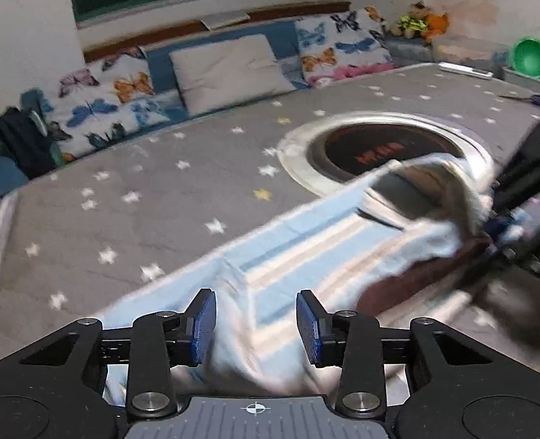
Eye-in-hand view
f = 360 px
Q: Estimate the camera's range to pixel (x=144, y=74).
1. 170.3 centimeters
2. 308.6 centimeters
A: 1. 170.3 centimeters
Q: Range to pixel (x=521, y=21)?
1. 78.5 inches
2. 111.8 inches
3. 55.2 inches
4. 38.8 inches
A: 3. 55.2 inches
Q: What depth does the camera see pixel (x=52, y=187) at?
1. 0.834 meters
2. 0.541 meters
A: 2. 0.541 meters
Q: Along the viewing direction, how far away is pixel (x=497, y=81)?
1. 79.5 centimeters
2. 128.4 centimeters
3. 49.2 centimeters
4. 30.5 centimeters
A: 1. 79.5 centimeters
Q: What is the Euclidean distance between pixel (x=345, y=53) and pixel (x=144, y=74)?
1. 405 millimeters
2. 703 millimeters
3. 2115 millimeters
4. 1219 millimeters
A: 4. 1219 millimeters
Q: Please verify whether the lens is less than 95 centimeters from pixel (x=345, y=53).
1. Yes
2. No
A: 2. No
